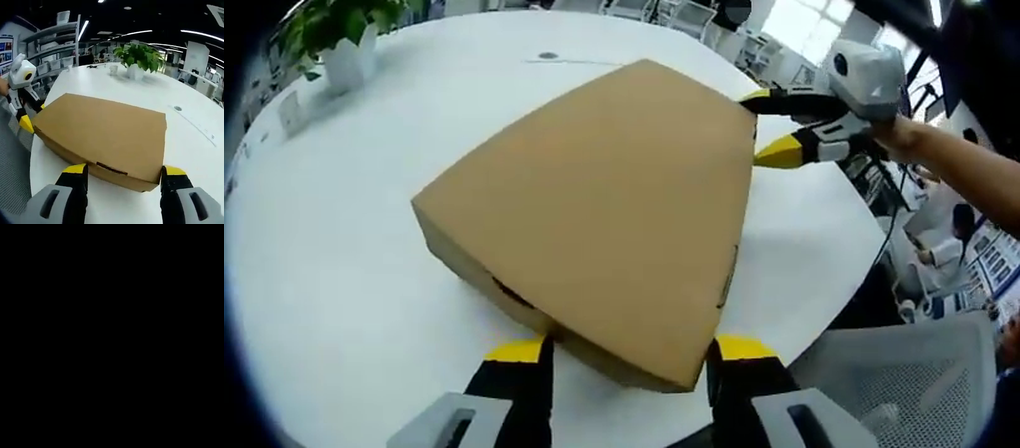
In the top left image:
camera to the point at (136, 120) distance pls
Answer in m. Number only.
0.17
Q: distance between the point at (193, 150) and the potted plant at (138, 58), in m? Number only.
0.61
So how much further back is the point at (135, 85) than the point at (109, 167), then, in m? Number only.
0.50
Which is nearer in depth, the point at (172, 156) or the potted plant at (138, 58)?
point at (172, 156)
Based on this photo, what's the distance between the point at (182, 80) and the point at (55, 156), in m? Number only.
4.63
